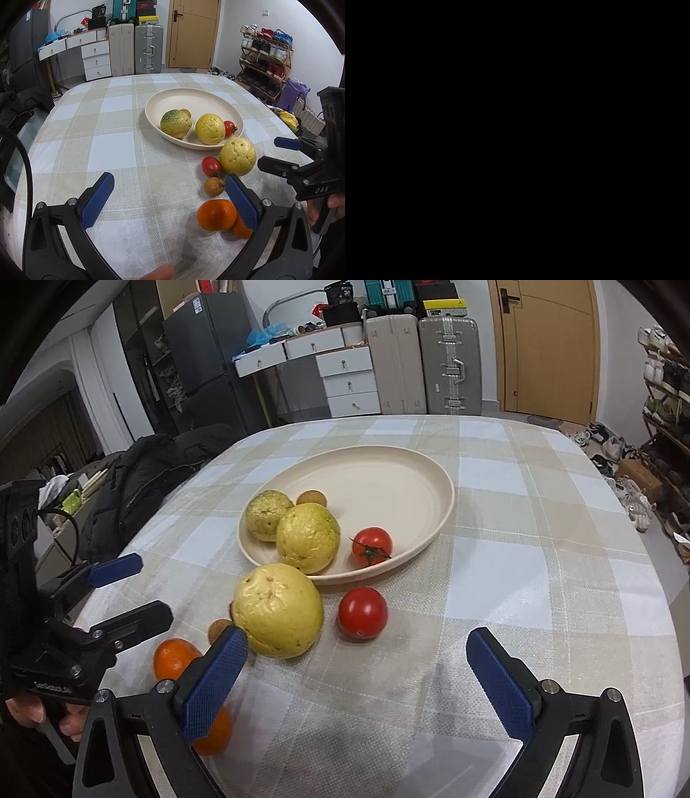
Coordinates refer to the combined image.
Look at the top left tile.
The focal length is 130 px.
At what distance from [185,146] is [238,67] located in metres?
2.066

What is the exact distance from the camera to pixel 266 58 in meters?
1.048

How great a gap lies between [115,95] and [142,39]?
53.11 inches

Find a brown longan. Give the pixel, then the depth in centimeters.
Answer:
(214,186), 14.1 centimeters

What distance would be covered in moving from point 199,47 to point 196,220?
8.020 feet

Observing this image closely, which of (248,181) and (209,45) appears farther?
(209,45)

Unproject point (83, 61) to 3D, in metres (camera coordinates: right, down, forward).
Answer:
(-1.013, -0.874, 1.162)

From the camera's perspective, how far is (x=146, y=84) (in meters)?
0.386

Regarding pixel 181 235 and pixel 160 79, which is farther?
pixel 160 79

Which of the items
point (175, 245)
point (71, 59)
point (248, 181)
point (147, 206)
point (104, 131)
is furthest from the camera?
point (71, 59)

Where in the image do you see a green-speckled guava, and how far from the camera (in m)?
(175,123), 0.191 m

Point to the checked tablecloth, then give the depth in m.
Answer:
(111, 149), 0.198 m

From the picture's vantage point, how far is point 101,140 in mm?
208

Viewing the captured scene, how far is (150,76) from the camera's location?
0.447 metres

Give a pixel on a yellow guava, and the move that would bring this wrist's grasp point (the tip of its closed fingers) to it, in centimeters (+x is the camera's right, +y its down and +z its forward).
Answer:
[210, 129], offset (6.0, -4.2, 5.6)

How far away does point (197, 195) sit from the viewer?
0.154 metres

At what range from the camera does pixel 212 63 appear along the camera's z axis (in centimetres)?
216.7

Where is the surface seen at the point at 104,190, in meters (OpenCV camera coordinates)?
(-0.050, 0.043, 0.088)

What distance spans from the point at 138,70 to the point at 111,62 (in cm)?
36.0

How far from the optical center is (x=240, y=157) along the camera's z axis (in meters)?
0.140

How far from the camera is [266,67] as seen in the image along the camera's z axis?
1036mm
